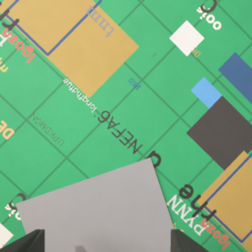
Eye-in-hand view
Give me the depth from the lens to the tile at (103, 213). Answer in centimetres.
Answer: Looks like 17.3 cm.
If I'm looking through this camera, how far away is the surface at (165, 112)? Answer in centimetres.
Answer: Depth: 17.4 cm.
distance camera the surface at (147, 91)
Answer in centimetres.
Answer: Approximately 17.3 cm.
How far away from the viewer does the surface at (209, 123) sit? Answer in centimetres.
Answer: Close to 17.5 cm.
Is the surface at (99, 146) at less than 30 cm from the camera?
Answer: Yep
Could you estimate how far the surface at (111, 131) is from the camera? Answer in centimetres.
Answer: It's roughly 17.4 cm from the lens.
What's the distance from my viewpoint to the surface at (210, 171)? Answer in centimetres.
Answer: The depth is 17.6 cm.
